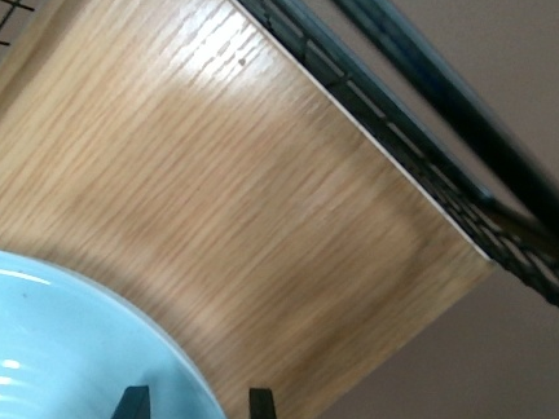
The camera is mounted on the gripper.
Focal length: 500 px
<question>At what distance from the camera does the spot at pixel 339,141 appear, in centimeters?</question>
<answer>Depth: 14.9 cm.</answer>
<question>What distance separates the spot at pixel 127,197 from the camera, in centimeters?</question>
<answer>That's 15.2 cm.</answer>
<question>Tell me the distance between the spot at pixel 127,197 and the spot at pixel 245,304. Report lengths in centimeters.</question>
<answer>About 5.0 cm apart.</answer>
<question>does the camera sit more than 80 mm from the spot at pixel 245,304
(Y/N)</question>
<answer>Y</answer>
